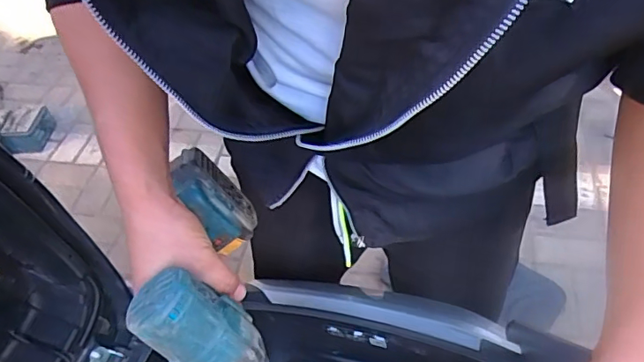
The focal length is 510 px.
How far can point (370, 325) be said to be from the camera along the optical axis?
59.9cm

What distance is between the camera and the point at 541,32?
0.755 ft

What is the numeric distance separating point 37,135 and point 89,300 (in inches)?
49.38

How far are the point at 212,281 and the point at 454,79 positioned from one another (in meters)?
0.268

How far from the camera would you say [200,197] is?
0.508 m

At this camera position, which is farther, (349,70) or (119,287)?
(119,287)

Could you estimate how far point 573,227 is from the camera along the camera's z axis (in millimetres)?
1348

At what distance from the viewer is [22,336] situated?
66.4 cm

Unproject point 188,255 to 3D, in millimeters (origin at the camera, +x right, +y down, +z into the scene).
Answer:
(-107, 60, 412)

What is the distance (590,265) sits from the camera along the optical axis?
1295mm

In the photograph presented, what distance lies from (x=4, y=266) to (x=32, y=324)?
0.293 ft

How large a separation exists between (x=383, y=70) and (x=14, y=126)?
68.64 inches

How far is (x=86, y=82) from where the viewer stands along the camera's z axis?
0.419 meters

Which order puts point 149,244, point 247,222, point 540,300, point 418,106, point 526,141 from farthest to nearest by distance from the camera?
point 540,300 > point 247,222 > point 526,141 > point 149,244 > point 418,106

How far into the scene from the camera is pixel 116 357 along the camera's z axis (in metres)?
0.692

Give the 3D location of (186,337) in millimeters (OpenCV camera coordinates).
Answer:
(-96, 112, 365)

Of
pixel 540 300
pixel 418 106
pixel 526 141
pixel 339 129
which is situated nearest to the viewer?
pixel 418 106

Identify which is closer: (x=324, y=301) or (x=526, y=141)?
(x=526, y=141)

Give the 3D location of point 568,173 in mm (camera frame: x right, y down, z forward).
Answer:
(236, -7, 482)

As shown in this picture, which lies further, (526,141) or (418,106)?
(526,141)

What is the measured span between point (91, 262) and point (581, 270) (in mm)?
1155

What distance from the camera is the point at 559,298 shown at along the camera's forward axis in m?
1.247

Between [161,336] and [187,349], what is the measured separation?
22 millimetres
